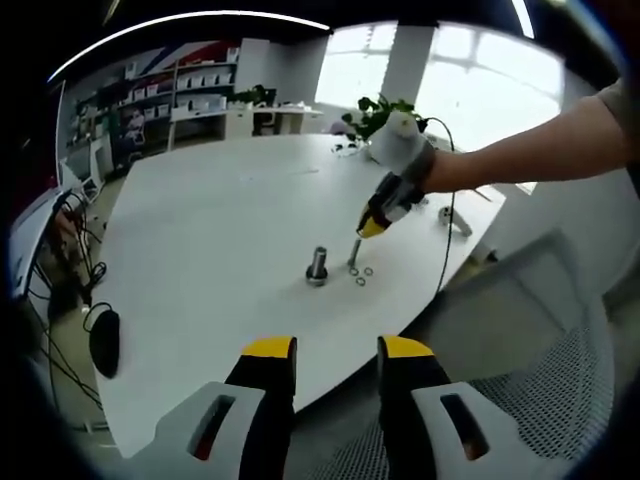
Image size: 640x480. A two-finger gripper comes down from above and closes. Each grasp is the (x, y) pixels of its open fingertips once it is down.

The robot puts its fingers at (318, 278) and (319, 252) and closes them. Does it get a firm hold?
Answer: Yes

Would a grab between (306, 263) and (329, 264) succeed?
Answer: Yes

